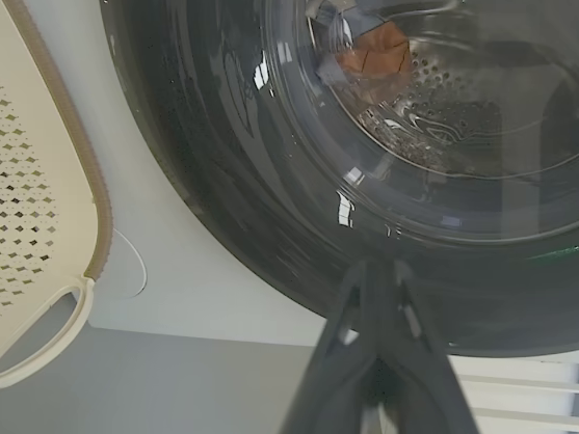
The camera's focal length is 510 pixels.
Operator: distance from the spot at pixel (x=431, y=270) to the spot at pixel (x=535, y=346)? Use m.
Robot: around 0.098 m
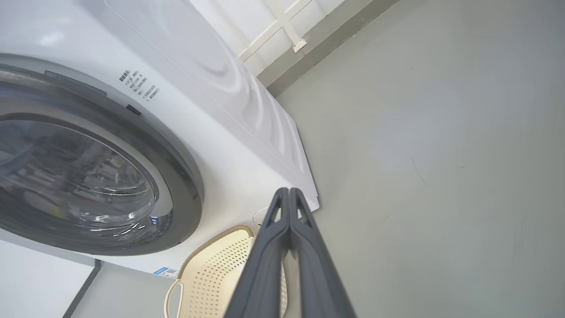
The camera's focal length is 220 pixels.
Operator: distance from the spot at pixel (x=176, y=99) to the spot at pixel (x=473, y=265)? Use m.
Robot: around 0.502 m
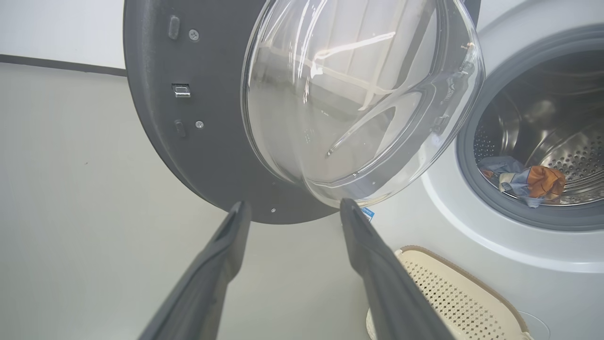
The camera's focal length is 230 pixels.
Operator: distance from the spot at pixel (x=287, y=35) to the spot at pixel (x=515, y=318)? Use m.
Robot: around 0.664 m
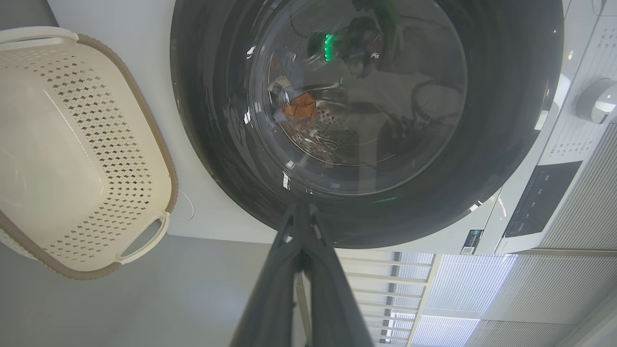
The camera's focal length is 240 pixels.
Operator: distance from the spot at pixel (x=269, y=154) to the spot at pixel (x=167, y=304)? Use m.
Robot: around 0.482 m
